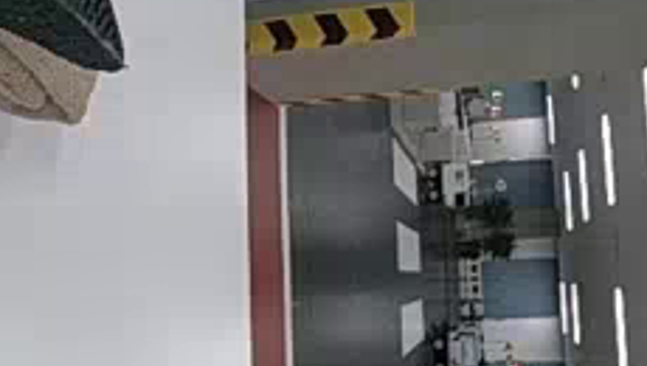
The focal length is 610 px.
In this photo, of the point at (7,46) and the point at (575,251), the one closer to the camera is the point at (7,46).
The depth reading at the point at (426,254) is 9.50 meters.
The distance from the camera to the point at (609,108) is 7.75 meters.
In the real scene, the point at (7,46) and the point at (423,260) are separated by 8.98 meters, point to point.
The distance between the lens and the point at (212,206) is 0.50 meters.
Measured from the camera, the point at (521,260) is 10.01 meters away.
